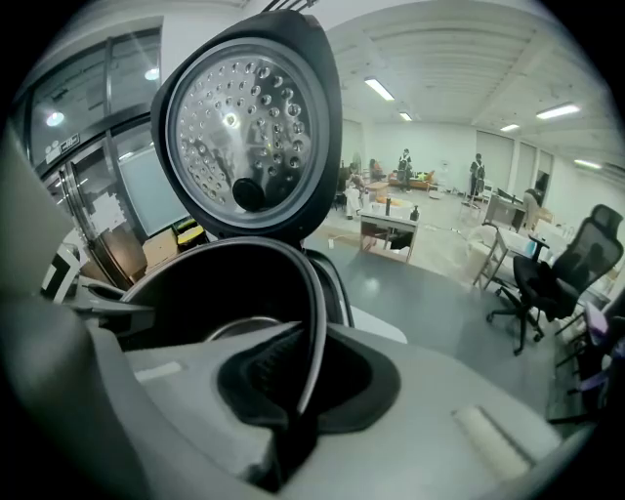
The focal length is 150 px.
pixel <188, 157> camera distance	13.3 cm.
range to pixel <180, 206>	185.3 cm.
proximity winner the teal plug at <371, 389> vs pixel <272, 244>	Teal plug not visible.
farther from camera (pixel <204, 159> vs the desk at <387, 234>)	The desk at <387, 234>.
